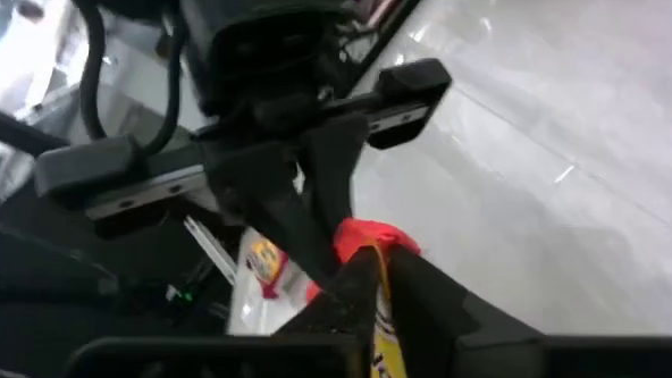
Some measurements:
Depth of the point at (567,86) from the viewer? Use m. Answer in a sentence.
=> Seen from the camera, the point at (567,86) lies at a depth of 0.261 m.
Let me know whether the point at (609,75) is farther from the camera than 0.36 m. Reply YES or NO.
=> NO
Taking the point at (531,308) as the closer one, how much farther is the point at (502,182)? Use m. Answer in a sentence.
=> The point at (502,182) is more remote from the camera than the point at (531,308) by 0.065 m.
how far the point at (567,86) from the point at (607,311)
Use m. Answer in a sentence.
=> The vector from the point at (567,86) to the point at (607,311) has a length of 0.164 m.
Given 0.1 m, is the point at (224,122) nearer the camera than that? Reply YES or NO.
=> NO
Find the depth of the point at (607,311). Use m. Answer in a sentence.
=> The depth of the point at (607,311) is 0.171 m.
